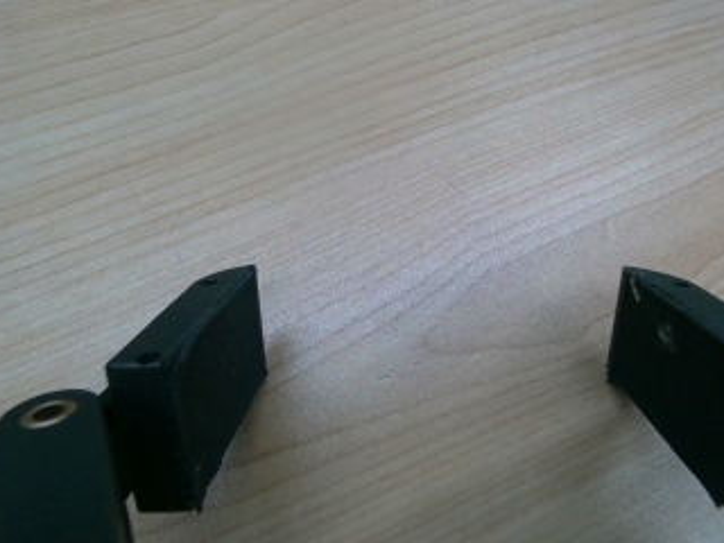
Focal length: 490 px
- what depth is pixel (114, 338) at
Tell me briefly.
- The camera sees pixel (114, 338) at a depth of 0.113 m.
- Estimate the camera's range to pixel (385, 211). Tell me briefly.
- In camera coordinates, pixel (385, 211) has a depth of 0.125 m.
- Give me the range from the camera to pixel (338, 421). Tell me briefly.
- The camera sees pixel (338, 421) at a depth of 0.101 m.
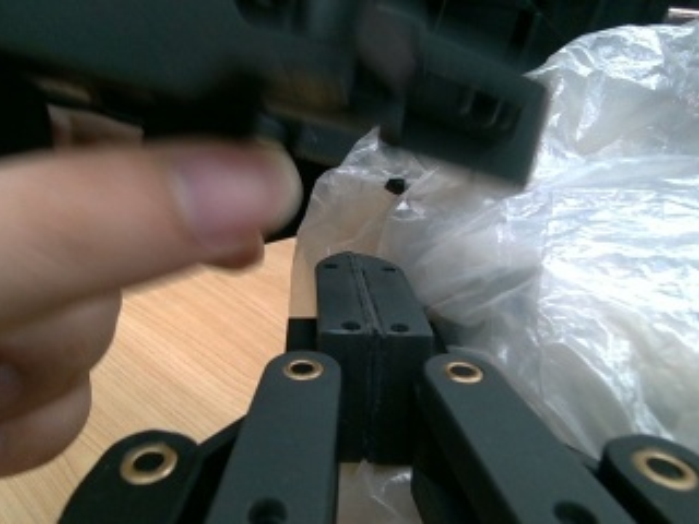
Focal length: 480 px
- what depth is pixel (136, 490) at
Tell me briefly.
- The camera sees pixel (136, 490) at a depth of 0.063 m.
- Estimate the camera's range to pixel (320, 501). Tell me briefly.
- In camera coordinates, pixel (320, 501) has a depth of 0.060 m.
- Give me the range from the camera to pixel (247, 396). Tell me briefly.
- The camera sees pixel (247, 396) at a depth of 0.335 m.
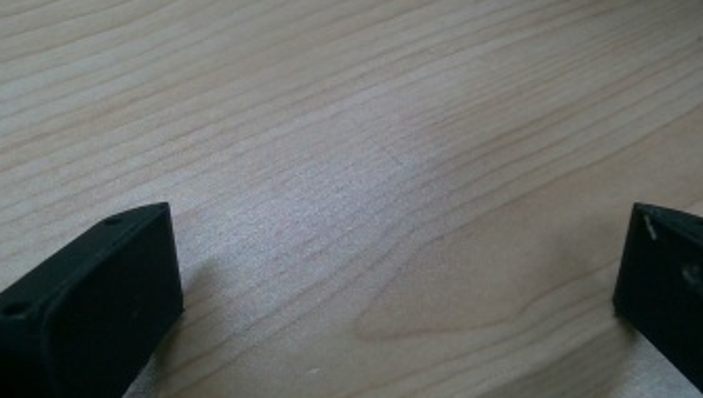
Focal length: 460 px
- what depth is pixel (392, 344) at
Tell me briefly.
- The camera sees pixel (392, 344) at a depth of 0.095 m.
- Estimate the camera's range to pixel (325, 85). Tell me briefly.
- In camera coordinates, pixel (325, 85) has a depth of 0.124 m.
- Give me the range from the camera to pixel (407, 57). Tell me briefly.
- The camera sees pixel (407, 57) at a depth of 0.129 m.
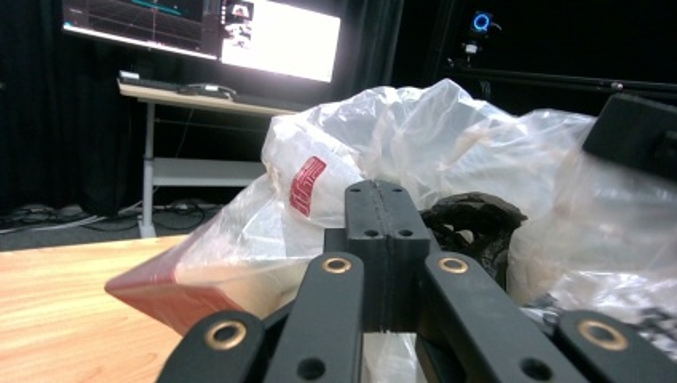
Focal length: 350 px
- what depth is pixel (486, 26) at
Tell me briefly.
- The camera sees pixel (486, 26) at a depth of 1.369 m.
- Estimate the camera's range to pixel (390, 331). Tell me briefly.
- In camera coordinates, pixel (390, 331) has a depth of 0.085 m.
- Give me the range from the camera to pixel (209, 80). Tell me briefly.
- The camera sees pixel (209, 80) at a depth of 1.878 m.
